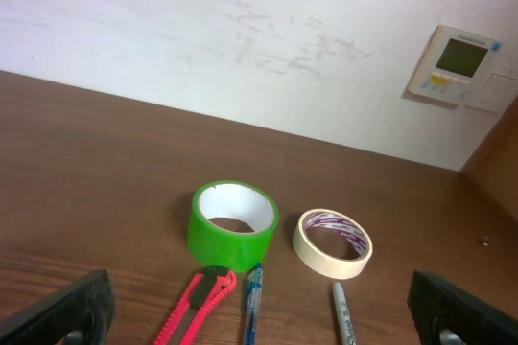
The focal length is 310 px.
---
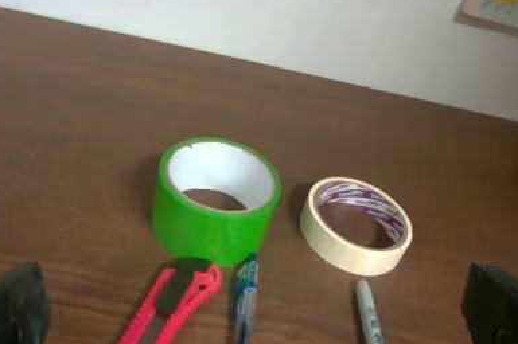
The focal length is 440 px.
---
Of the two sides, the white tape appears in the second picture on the right.
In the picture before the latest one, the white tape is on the right.
